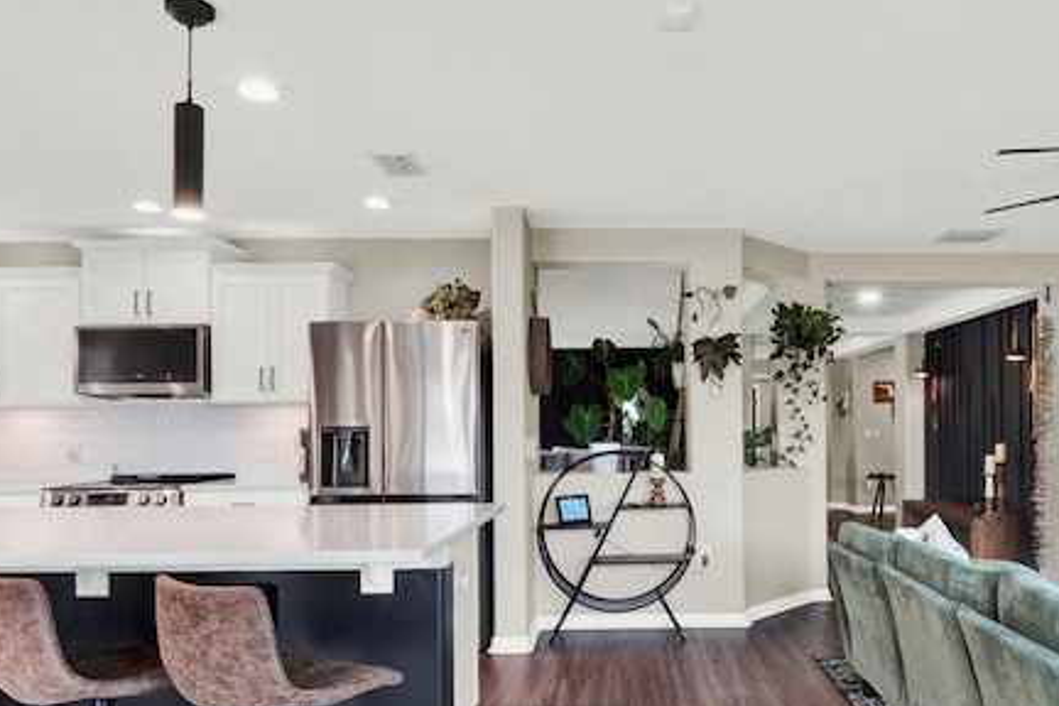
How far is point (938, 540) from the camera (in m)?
3.660
